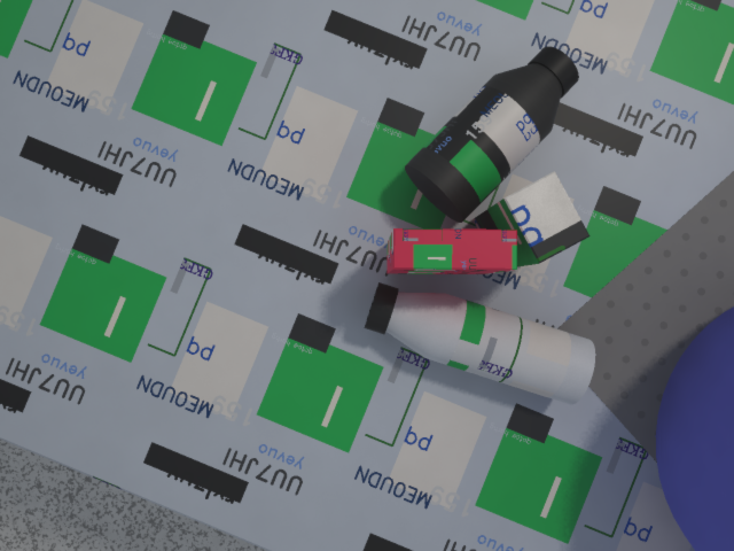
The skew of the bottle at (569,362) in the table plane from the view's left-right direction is 18°.
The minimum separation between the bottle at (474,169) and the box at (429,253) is 1.1 centimeters.
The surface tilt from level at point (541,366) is 9°.
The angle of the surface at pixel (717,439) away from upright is 5°.
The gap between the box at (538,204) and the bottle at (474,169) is 0.4 centimeters.
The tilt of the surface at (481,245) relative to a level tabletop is 0°.
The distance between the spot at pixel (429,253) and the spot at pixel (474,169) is 7.1 centimeters.
